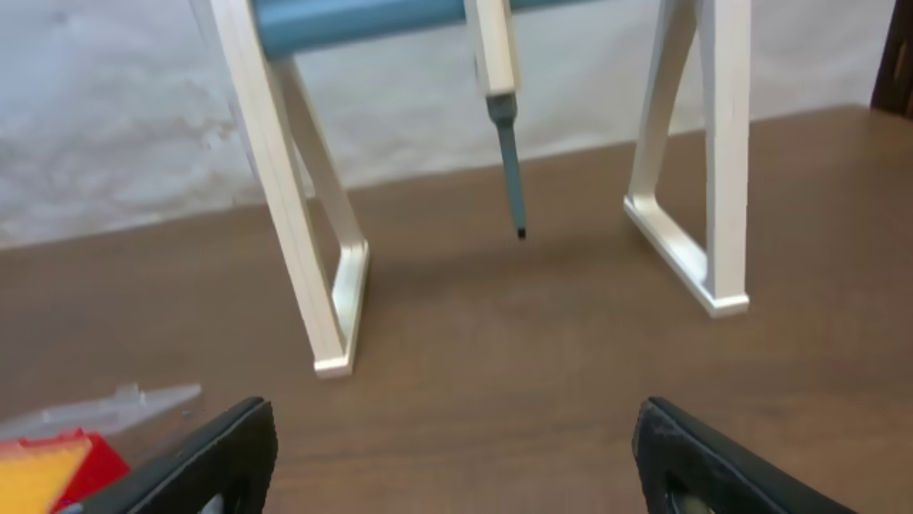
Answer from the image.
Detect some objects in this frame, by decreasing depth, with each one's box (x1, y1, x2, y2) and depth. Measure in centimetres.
white wooden stand: [625, 0, 750, 317], 32.0 cm
white wooden stand: [213, 0, 369, 377], 27.6 cm
red and yellow block: [0, 430, 128, 514], 23.1 cm

